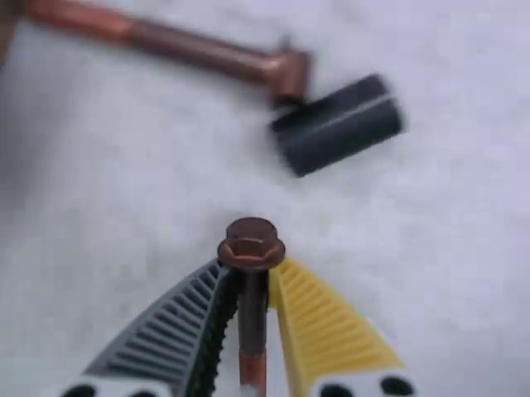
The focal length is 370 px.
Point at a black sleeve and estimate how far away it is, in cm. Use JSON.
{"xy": [335, 136], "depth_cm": 11.9}
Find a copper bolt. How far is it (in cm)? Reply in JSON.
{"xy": [250, 245], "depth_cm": 11.8}
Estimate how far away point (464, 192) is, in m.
0.137
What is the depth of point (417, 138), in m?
0.129
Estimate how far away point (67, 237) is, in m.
0.147
